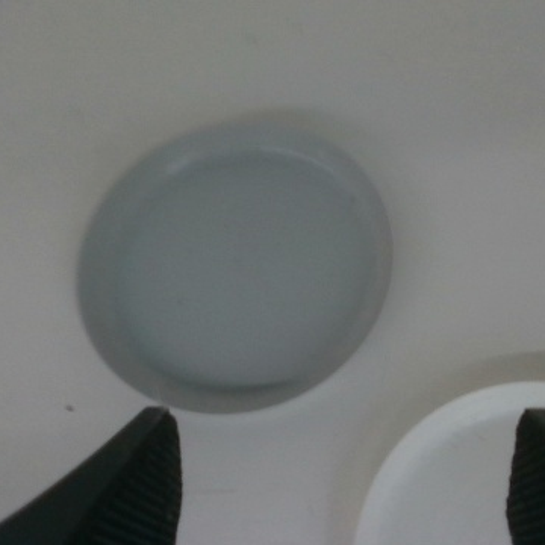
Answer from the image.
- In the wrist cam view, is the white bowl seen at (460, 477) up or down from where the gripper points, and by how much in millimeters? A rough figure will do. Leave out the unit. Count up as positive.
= -158
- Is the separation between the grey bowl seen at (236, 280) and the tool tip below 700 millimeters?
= yes
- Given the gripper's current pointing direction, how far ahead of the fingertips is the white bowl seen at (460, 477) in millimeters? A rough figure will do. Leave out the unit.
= 204
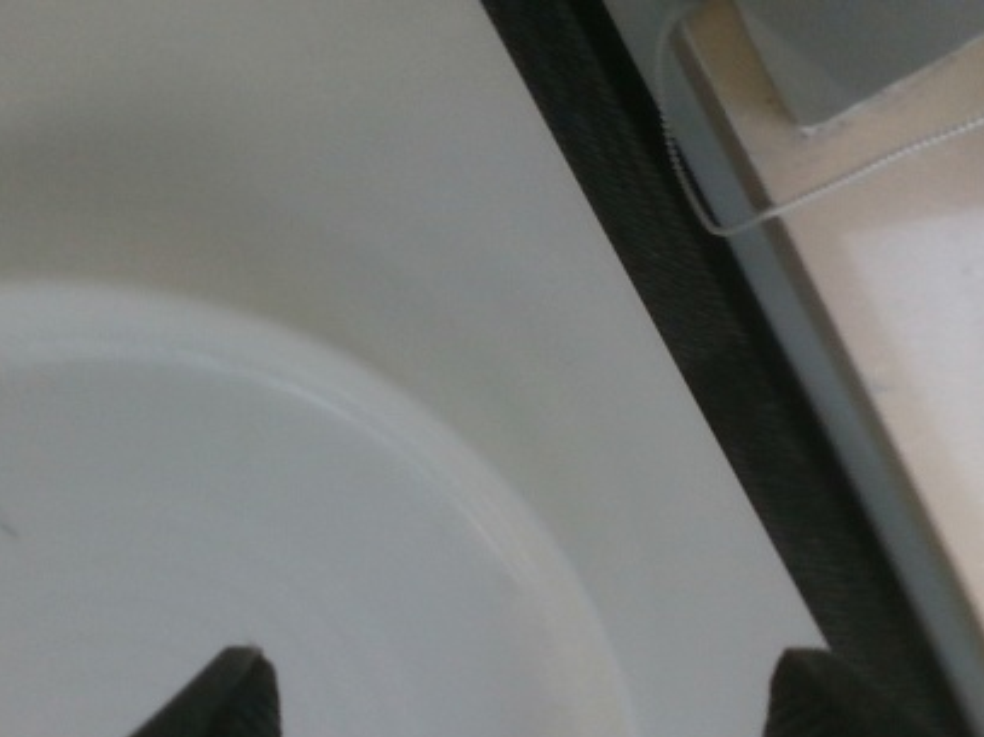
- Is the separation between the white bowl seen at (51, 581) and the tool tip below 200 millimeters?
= yes
